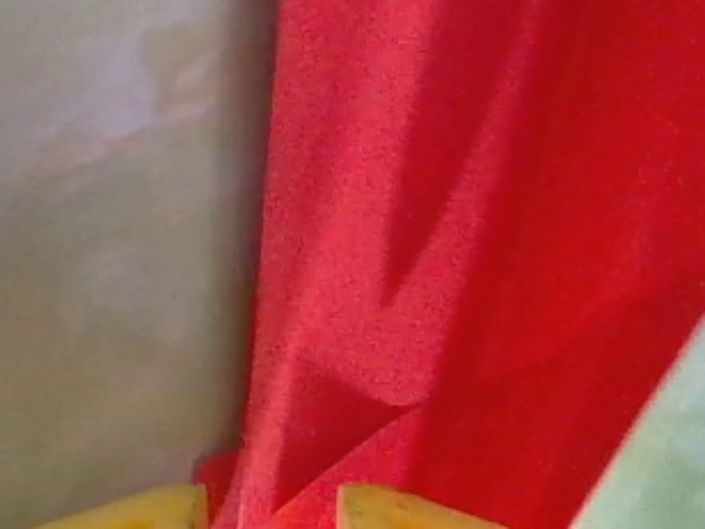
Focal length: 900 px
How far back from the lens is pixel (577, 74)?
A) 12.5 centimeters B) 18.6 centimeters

A

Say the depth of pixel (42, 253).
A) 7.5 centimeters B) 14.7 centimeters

A

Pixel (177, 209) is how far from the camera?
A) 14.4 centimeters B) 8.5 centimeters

B

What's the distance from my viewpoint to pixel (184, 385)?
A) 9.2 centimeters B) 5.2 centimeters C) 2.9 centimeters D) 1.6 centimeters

A

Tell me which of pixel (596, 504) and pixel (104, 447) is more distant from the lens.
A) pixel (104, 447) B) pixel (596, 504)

B

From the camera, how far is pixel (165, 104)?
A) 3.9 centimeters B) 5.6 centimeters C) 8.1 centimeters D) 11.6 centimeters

C

